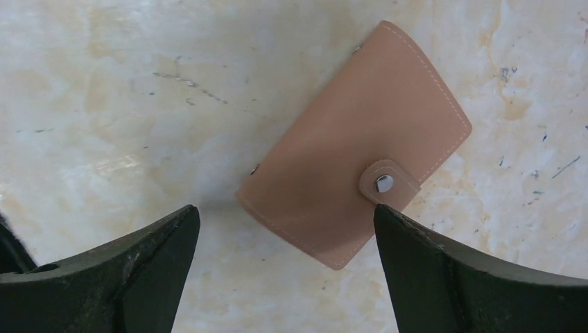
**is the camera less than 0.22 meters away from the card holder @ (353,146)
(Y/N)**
Y

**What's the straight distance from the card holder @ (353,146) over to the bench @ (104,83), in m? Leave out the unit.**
0.110

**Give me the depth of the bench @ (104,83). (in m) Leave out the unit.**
0.123

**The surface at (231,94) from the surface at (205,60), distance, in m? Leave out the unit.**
0.018

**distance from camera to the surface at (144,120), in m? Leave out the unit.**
0.132

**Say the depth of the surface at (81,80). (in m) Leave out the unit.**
0.121

